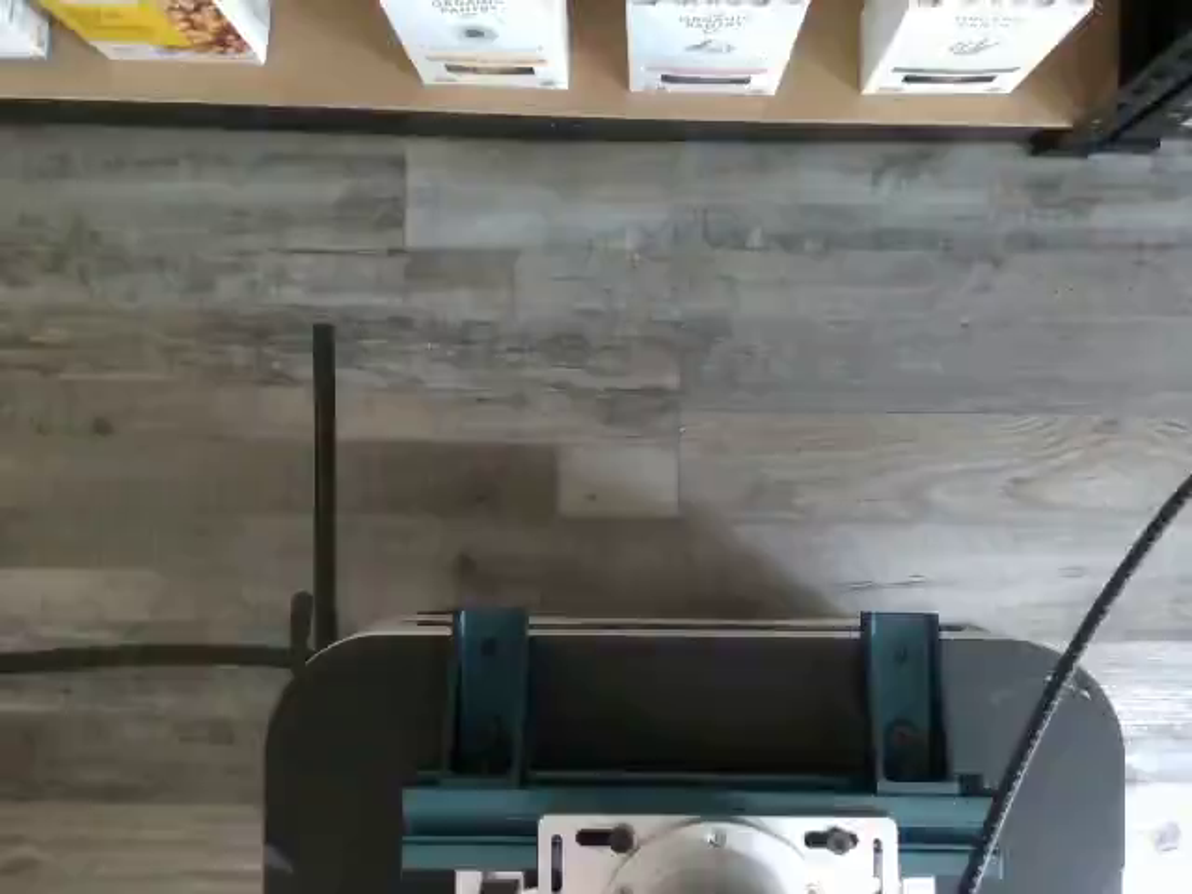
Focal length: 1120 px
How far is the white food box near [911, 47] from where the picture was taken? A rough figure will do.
Roughly 81 cm
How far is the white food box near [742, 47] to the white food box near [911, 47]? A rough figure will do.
Roughly 12 cm
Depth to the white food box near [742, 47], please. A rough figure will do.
Roughly 81 cm
